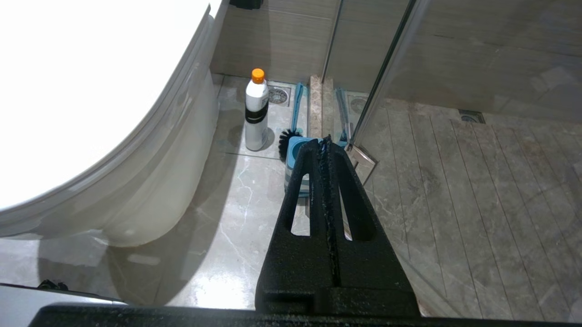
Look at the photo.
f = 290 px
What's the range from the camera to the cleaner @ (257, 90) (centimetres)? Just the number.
75.7
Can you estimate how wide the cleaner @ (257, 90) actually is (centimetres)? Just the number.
5.9
